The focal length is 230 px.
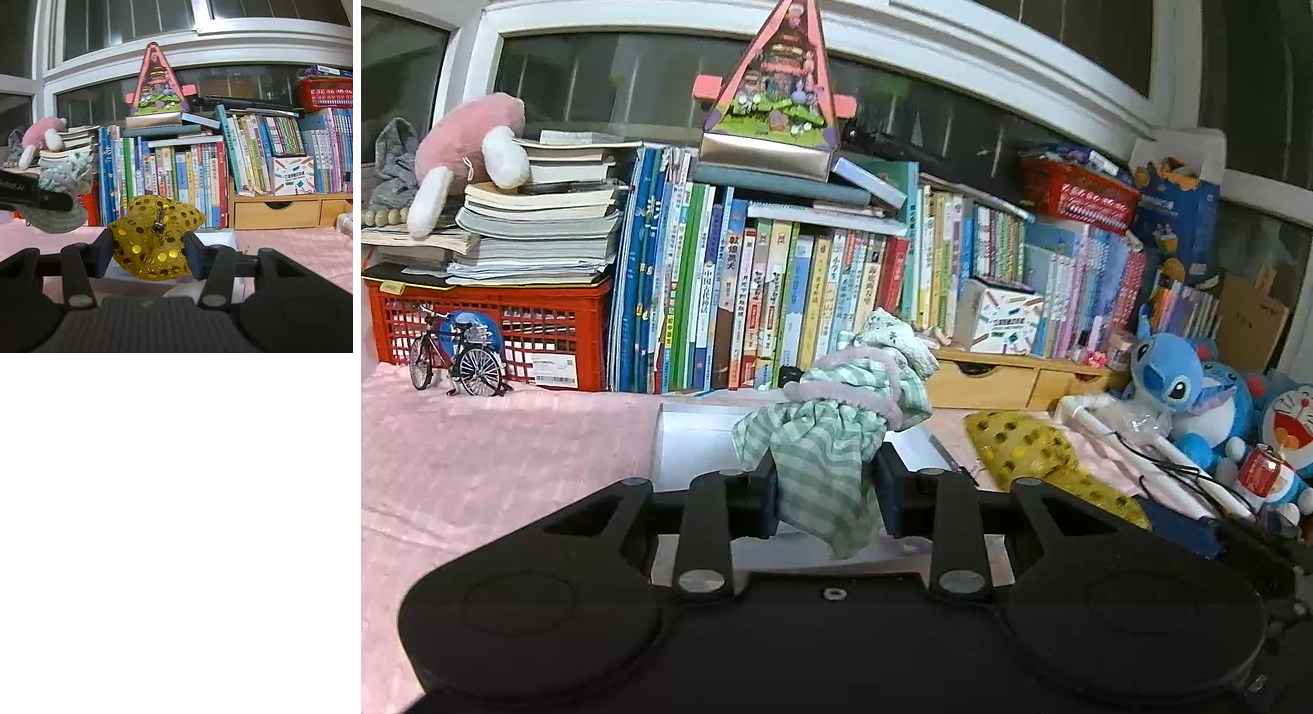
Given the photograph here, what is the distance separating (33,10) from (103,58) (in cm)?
54.2

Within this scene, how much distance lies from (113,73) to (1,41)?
1.681 feet

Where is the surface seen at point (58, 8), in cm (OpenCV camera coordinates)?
(-55.1, -84.0, 79.8)

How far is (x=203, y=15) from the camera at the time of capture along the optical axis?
0.65 metres

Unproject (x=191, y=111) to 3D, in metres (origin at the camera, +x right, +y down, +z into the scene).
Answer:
(0.049, -0.195, 0.669)

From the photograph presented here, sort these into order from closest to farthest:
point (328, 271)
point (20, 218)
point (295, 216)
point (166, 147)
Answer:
1. point (328, 271)
2. point (295, 216)
3. point (166, 147)
4. point (20, 218)

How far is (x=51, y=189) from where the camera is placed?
20.6 centimetres

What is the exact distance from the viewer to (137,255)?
12.6cm

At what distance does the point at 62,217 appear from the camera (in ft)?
0.69

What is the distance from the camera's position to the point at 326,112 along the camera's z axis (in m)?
0.52

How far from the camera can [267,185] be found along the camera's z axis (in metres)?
0.61

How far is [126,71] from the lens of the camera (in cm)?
77.6

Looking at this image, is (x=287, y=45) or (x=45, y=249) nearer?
(x=45, y=249)

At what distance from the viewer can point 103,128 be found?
60.2 centimetres

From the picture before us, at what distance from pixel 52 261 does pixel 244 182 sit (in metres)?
0.59

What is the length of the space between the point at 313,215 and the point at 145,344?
61.4cm

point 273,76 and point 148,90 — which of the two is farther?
point 273,76

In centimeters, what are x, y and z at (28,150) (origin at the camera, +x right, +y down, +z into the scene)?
(-46.1, -8.6, 61.0)

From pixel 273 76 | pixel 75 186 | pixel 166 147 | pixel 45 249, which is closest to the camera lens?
pixel 75 186

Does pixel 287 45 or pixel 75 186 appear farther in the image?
pixel 287 45

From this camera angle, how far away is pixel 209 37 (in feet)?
2.18

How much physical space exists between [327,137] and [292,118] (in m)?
0.12

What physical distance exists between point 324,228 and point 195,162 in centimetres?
40.5
